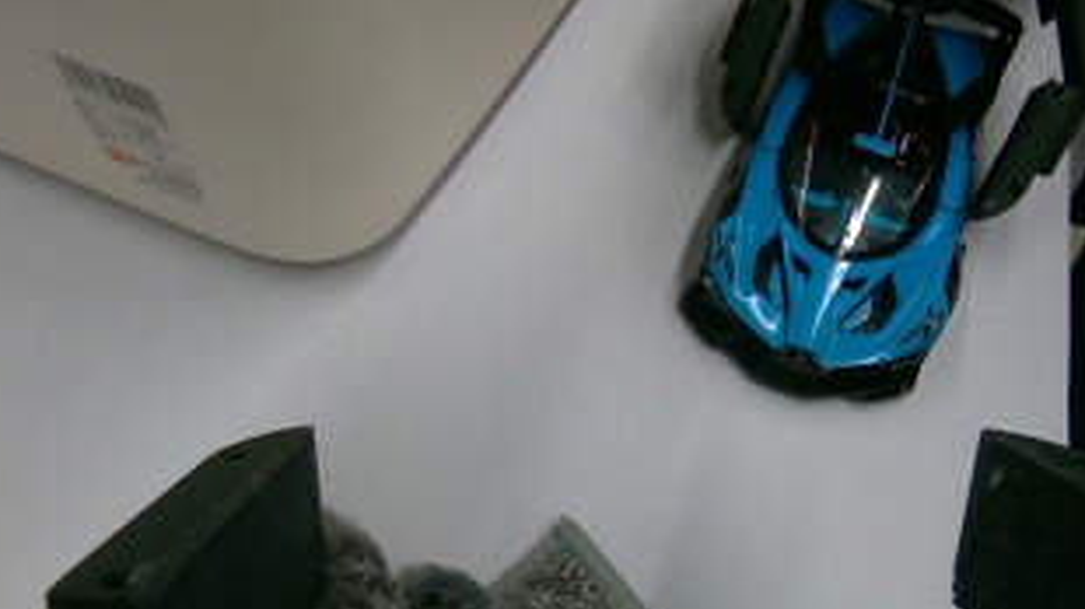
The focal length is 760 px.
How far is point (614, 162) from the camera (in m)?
0.24
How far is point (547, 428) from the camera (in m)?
0.20
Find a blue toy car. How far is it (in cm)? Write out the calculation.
Pixel: (824, 288)
Edges: (749, 140), (960, 226)
Apparent span = sqrt((960 - 749)**2 + (226 - 140)**2) = 228 px
Physical span ~ 6.3 cm
Distance = focal length * physical span / apparent span = 760 * 6.3 / 228 = 21.0 cm
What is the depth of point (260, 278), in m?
0.21
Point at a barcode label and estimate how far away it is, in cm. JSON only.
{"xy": [85, 78], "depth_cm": 16.4}
